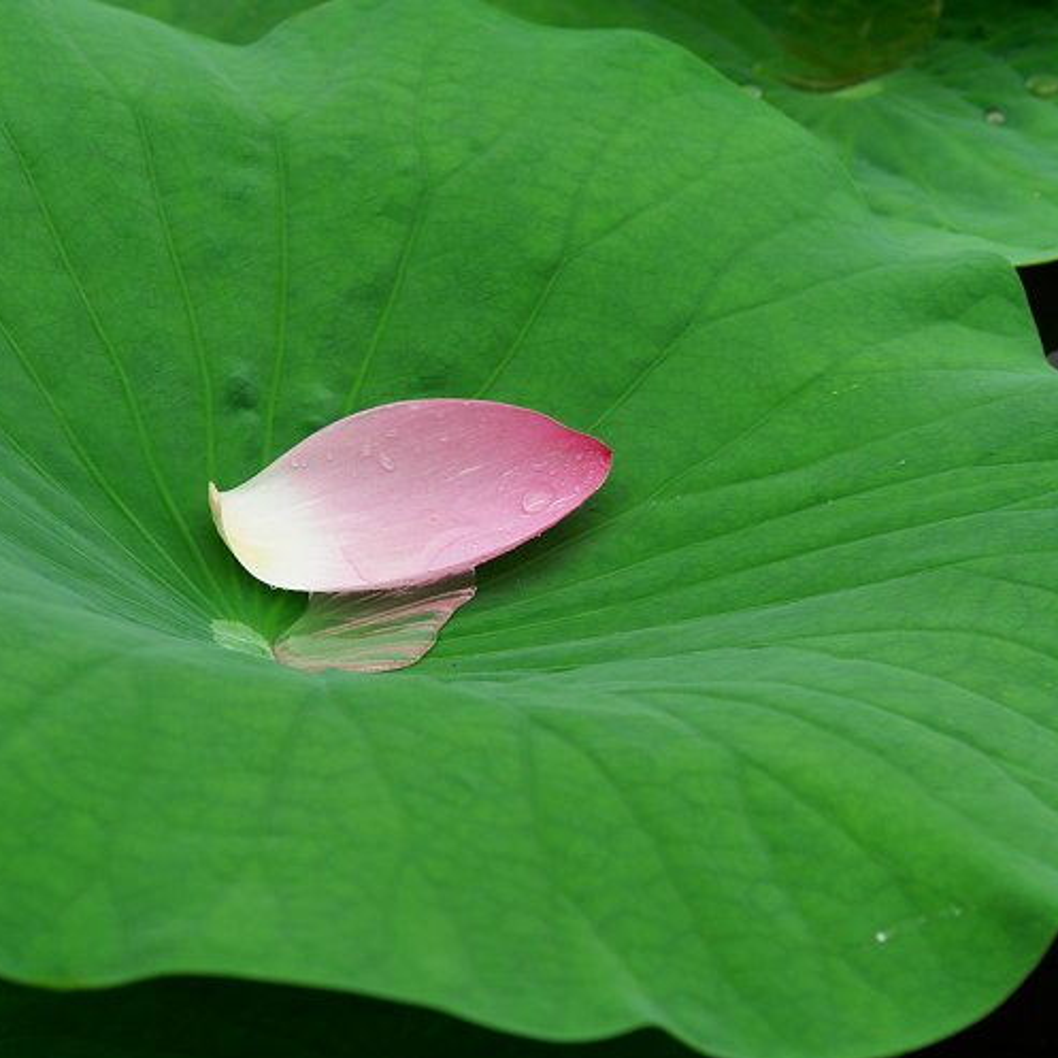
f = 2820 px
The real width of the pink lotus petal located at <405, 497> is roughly 45 mm.
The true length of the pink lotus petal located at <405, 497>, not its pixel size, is 100 mm.
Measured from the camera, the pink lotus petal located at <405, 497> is 710 mm away.
